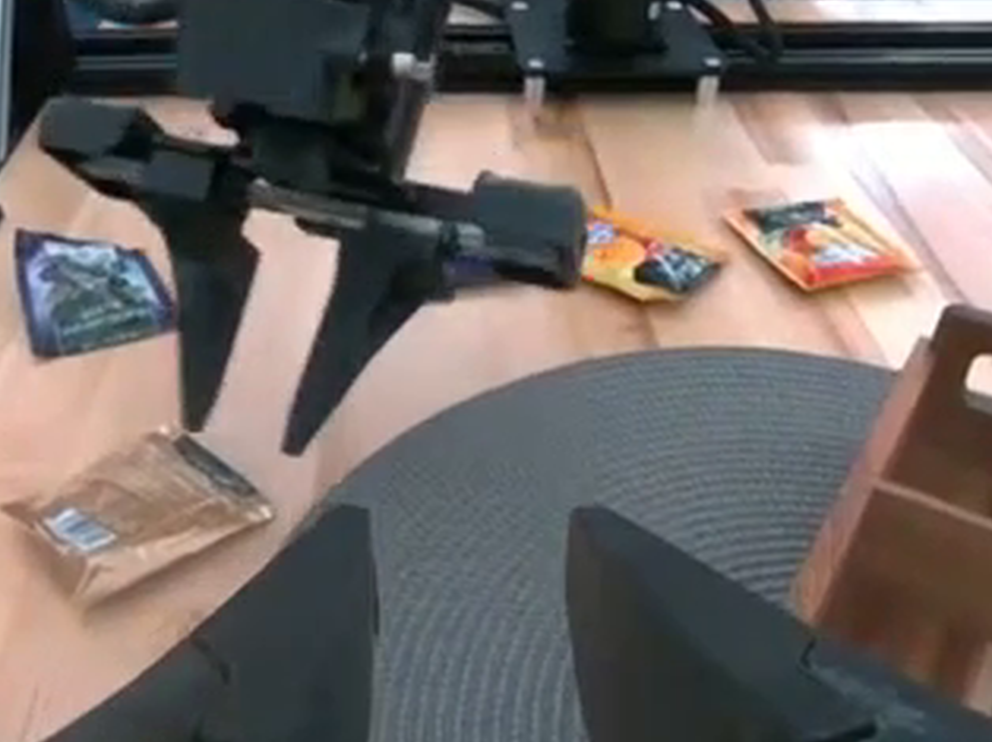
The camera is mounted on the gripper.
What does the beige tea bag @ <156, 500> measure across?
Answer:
Something like 6.6 cm.
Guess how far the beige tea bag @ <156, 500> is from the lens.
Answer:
Approximately 35.1 cm.
